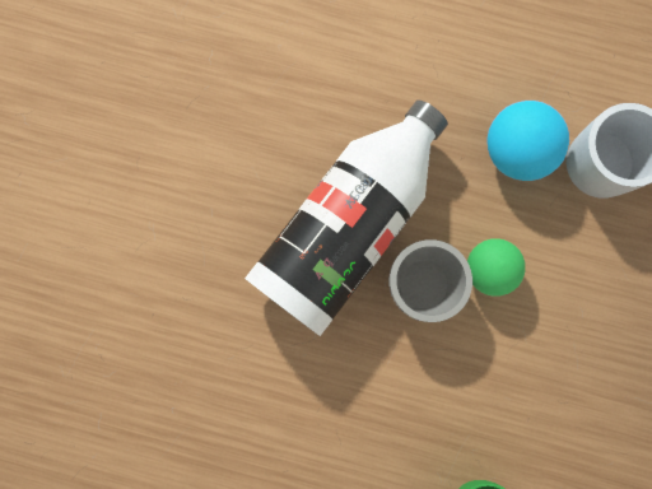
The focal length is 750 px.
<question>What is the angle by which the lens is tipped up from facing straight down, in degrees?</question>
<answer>about 7 deg</answer>
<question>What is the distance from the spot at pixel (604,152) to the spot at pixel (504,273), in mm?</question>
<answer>about 139 mm</answer>
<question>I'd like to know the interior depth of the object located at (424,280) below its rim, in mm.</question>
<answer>about 42 mm</answer>
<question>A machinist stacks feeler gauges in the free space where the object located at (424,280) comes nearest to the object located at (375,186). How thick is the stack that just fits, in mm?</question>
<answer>about 10 mm</answer>
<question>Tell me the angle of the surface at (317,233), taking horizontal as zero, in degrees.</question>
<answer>about 16 deg</answer>
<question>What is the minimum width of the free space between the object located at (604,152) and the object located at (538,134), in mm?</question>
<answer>about 7 mm</answer>
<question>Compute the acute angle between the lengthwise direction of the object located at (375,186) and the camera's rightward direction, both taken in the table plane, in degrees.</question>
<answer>about 53 deg</answer>
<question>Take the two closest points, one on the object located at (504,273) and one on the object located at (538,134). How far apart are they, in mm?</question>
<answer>about 46 mm</answer>
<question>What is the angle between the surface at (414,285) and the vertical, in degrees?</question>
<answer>about 90 deg</answer>
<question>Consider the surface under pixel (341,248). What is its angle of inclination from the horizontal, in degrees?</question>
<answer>about 18 deg</answer>
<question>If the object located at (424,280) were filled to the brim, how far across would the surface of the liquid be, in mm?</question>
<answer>about 49 mm</answer>
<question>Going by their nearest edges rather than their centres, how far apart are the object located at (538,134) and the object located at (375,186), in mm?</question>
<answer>about 32 mm</answer>
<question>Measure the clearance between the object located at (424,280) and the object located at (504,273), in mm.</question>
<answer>about 4 mm</answer>
